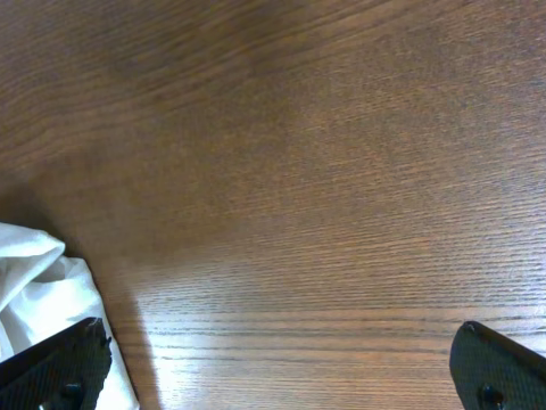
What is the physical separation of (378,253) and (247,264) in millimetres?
79

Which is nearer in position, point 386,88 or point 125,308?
point 386,88

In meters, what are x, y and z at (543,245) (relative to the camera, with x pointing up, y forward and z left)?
(-0.019, 0.168, -0.126)

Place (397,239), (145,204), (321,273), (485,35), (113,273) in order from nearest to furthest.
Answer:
(485,35), (397,239), (321,273), (145,204), (113,273)

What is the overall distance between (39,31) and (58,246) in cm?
14.2

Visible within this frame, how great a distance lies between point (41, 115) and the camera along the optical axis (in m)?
0.252

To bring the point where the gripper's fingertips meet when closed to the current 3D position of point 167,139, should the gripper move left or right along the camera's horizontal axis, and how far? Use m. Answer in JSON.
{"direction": "left", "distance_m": 0.065}

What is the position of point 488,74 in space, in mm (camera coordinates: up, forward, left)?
(57, 157, -94)

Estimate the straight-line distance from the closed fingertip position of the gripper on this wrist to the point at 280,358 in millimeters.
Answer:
157

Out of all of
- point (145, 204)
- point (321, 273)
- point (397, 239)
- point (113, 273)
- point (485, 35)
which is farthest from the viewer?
point (113, 273)

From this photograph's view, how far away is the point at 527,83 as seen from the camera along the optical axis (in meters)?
0.153

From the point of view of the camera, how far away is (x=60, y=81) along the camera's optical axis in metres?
0.239

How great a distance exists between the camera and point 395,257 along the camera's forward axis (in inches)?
7.65

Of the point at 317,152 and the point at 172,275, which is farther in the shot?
the point at 172,275

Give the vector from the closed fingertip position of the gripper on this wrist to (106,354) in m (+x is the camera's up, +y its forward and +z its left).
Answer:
(-0.004, 0.001, 0.045)

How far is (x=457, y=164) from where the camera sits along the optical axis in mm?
171

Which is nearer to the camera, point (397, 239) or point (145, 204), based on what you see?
point (397, 239)

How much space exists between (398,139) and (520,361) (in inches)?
4.92

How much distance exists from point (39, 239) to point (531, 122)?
290mm

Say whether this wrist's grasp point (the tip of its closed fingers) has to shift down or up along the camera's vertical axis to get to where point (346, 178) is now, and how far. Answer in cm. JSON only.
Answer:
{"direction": "up", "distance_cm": 4.8}

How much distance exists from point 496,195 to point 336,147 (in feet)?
0.258

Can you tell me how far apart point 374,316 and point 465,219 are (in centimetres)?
7.3

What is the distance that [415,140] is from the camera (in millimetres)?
175

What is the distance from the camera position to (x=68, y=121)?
24.6 cm

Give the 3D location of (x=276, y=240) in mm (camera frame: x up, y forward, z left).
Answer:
(-21, 216, -2)

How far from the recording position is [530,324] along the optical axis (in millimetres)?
179

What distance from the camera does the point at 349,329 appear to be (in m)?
0.215
